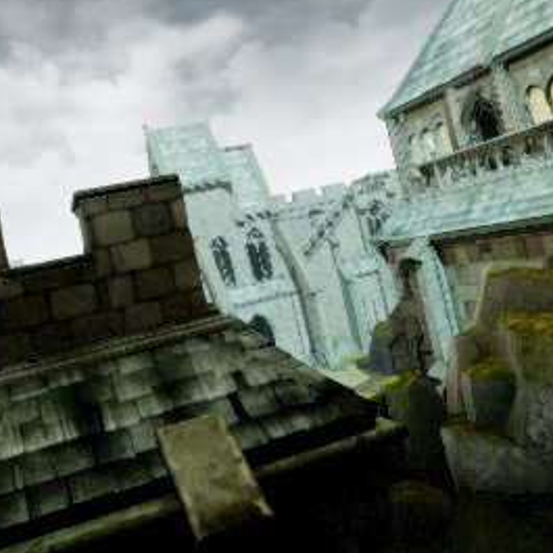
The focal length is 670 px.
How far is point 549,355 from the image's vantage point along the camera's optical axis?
52.2 ft

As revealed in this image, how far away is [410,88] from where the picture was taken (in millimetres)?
29607

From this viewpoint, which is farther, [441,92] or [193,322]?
[441,92]

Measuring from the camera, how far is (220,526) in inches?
267

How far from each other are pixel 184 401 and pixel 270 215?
47.0 meters

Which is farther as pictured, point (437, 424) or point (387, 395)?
point (387, 395)

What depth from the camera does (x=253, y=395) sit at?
8.19 m

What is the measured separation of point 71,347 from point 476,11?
24283 mm

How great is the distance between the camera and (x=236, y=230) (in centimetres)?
5356

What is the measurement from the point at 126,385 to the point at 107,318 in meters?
0.93

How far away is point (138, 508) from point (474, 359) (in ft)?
43.5

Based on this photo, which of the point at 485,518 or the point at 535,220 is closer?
the point at 485,518

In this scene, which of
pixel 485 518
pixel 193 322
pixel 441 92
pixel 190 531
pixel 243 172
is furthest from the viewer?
pixel 243 172

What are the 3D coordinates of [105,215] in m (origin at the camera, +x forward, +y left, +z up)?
(8.39, 2.23, 0.79)

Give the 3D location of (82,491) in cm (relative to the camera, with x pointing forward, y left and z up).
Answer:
(702, 208, -226)

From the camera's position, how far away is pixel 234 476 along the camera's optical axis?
7257 millimetres

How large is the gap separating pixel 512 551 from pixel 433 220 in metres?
11.9

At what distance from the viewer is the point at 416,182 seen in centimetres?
2997

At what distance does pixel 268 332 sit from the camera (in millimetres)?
59960

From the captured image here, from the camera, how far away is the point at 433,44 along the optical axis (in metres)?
29.3

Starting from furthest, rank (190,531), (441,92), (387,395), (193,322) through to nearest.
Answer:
(441,92), (387,395), (193,322), (190,531)

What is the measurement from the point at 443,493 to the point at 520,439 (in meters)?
3.74

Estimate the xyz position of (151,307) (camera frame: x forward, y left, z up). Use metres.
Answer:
(8.58, 1.66, -0.39)
